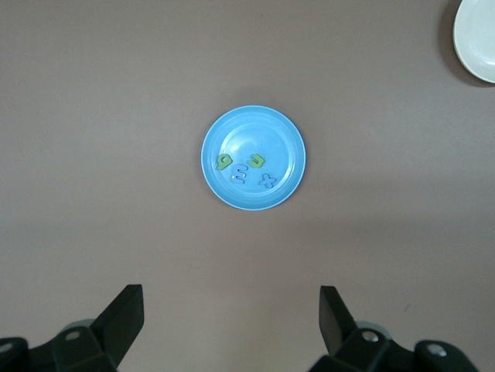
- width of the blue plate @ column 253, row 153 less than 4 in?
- no
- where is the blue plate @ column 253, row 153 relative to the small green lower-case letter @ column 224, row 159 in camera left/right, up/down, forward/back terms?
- 2.2 in right / 0.5 in up / 0.0 in forward
